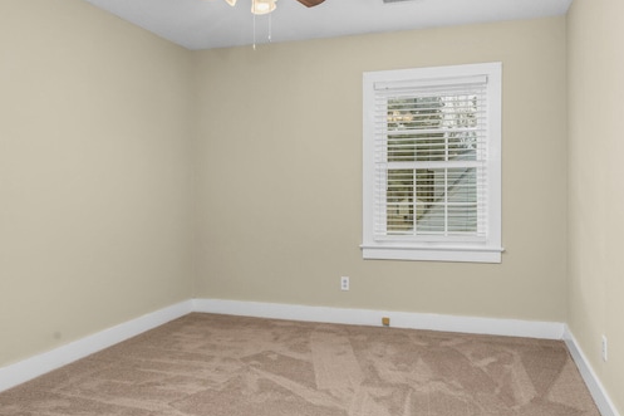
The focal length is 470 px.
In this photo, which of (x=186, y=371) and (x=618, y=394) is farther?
(x=186, y=371)

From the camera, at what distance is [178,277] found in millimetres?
4659

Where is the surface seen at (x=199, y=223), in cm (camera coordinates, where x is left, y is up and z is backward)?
(114, -15, -484)

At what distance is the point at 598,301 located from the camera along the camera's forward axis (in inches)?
104

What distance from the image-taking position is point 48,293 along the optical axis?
3297 millimetres

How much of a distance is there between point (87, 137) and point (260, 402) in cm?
231

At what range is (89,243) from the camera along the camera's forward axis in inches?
143

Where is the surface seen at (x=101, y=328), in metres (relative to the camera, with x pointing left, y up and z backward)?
(1.62, -0.93, -3.74)

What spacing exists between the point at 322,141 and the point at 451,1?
1602mm

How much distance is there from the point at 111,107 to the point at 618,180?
3.53m

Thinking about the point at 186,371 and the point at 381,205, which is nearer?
the point at 186,371

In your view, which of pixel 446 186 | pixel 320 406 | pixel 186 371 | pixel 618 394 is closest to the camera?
pixel 618 394

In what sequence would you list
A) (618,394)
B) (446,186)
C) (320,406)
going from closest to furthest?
(618,394), (320,406), (446,186)

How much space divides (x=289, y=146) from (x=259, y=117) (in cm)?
42

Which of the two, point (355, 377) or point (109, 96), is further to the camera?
point (109, 96)

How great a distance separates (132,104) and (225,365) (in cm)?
227

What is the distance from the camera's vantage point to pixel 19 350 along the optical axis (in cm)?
310

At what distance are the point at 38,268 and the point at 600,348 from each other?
3493 mm

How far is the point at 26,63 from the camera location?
123 inches

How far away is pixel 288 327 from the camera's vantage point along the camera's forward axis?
4243 millimetres

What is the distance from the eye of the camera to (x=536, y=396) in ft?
8.98

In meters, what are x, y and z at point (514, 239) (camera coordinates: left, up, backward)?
(-1.68, -0.26, -3.88)

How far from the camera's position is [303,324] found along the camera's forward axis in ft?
14.2
